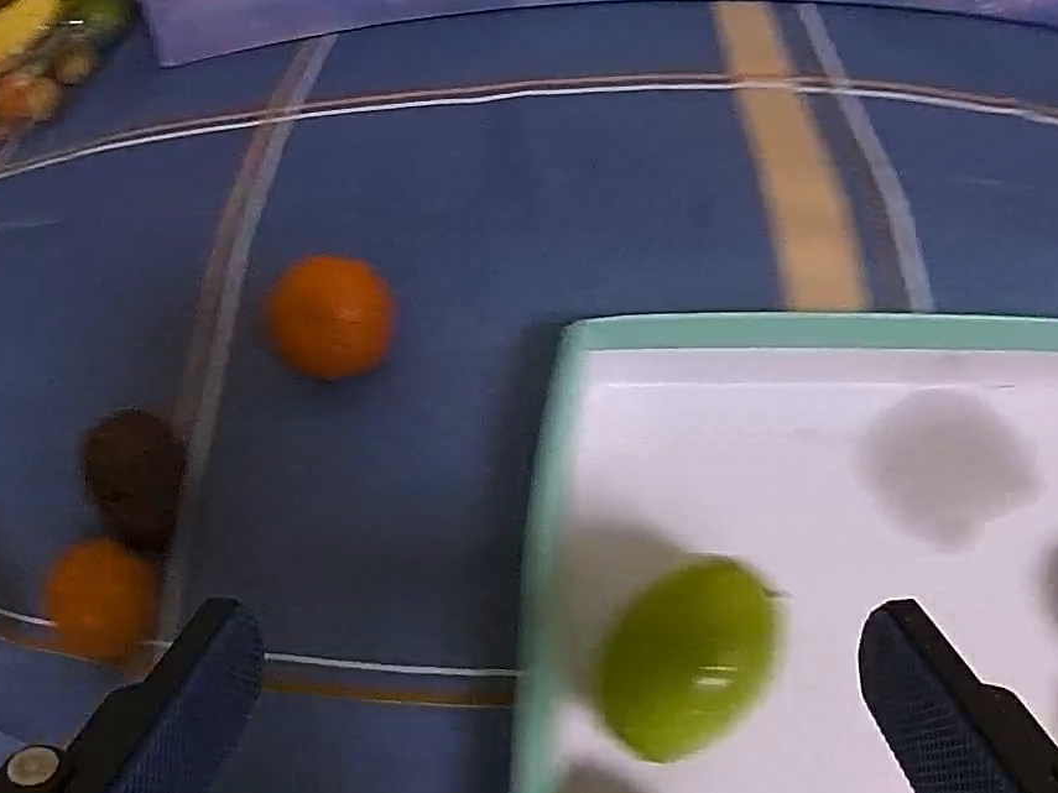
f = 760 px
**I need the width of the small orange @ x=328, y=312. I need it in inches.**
1.5

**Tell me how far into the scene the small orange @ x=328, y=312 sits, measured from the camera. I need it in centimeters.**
21.5

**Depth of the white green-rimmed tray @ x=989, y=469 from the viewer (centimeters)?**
19.7

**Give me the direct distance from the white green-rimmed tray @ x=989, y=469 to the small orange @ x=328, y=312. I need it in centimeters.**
20.0

